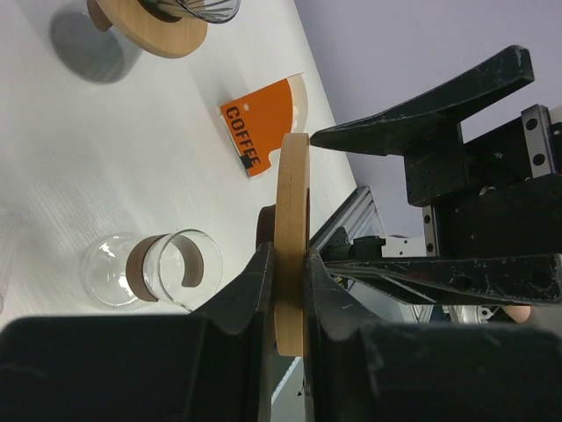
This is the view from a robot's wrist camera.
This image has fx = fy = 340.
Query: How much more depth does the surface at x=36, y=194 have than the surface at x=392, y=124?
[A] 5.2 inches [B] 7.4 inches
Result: [A] 5.2 inches
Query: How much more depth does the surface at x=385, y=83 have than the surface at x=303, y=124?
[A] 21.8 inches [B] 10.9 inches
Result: [B] 10.9 inches
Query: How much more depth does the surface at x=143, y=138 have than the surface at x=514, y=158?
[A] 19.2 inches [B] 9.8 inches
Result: [B] 9.8 inches
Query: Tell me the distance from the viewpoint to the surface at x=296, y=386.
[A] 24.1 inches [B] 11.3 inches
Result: [A] 24.1 inches
